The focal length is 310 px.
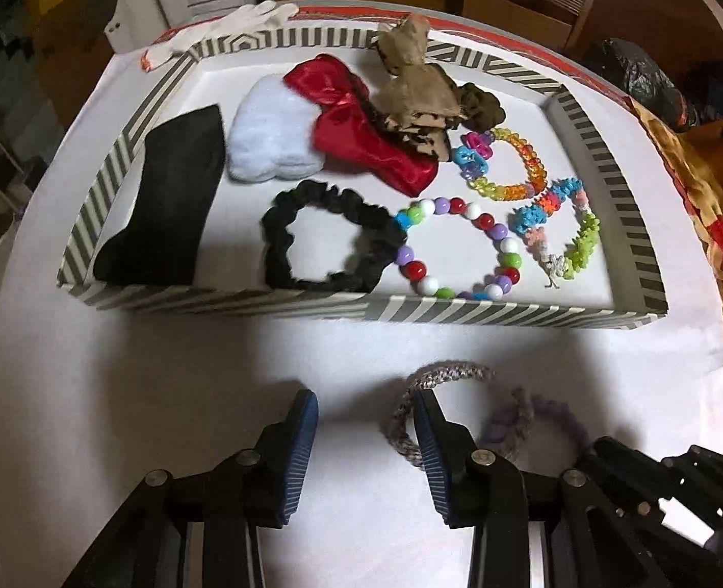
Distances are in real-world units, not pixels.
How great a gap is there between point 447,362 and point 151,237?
14.1 centimetres

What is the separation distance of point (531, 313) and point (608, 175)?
0.527ft

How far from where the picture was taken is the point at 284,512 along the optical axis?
6.1cm

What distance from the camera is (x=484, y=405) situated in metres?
0.128

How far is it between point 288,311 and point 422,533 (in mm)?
113

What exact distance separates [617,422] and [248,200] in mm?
250

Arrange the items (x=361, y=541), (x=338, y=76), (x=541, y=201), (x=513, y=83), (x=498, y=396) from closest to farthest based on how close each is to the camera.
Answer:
(x=361, y=541)
(x=498, y=396)
(x=338, y=76)
(x=541, y=201)
(x=513, y=83)

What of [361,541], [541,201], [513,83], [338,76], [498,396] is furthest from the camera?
[513,83]

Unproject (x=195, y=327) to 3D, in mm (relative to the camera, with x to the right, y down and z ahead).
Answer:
(-76, 14, 129)

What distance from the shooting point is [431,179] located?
165 millimetres

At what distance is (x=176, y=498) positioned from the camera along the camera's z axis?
5.8 centimetres

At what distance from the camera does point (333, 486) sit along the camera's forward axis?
112 millimetres

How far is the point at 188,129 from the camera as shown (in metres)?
0.130

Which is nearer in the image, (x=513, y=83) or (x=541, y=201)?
(x=541, y=201)

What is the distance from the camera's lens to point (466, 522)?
0.059m

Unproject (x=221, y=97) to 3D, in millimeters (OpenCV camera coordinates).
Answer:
(-106, -151, 187)

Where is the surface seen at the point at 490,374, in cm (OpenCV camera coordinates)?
(6.0, 3.7, 13.4)

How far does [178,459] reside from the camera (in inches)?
4.24

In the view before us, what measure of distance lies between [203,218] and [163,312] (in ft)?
0.164

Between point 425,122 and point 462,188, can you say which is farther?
point 462,188

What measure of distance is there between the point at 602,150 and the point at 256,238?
25.5 cm

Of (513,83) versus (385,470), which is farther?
(513,83)

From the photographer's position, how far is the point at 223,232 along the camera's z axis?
0.146 metres
